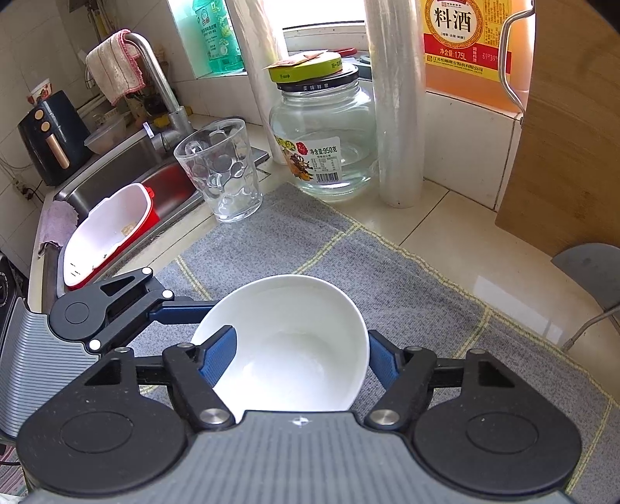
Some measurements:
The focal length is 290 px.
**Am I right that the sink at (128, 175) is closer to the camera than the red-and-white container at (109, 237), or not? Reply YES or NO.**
NO

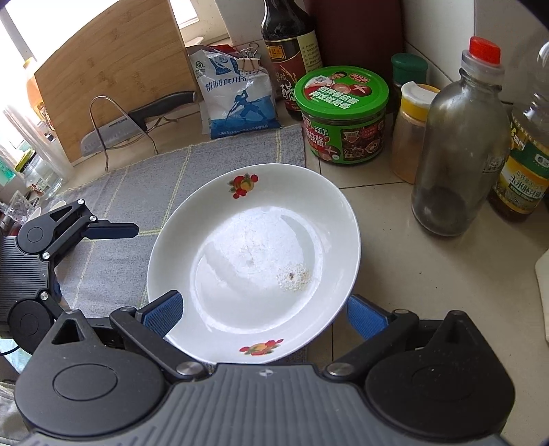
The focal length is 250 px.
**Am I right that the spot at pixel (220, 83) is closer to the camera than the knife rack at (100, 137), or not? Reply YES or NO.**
YES

